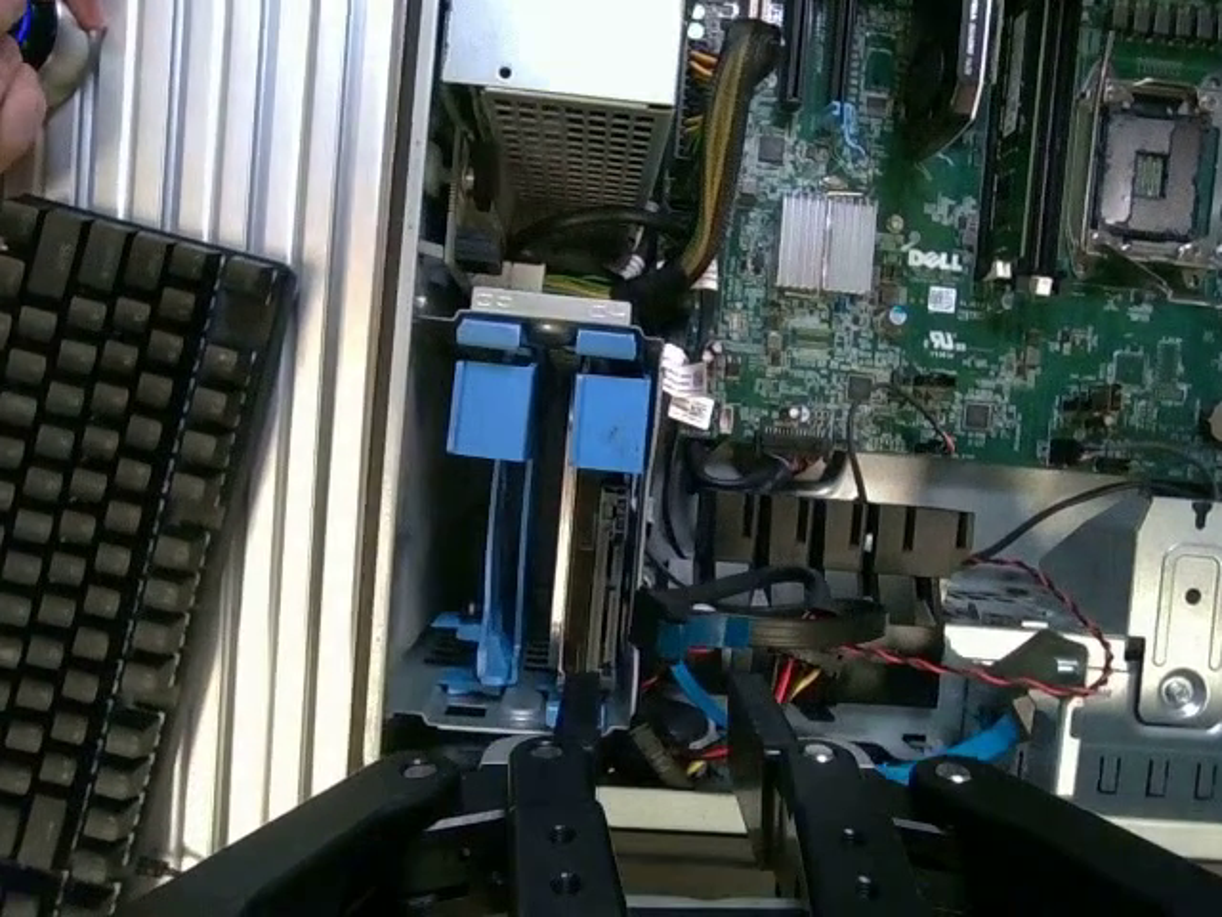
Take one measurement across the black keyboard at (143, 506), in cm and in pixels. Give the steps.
Physical size ≈ 26.7 cm
Edges: (143, 230), (143, 816)
Size in pixels = 816 − 230 = 586 px
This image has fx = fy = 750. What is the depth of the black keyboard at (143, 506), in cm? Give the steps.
Depth = focal length × physical size ÷ size in pixels = 750 × 26.7 ÷ 586 = 34.2 cm
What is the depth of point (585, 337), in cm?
20.7
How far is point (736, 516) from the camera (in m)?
0.279
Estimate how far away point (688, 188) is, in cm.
34.4
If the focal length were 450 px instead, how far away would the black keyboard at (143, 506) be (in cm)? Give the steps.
Depth = focal length × physical size ÷ size in pixels = 450 × 26.7 ÷ 586 = 20.5 cm
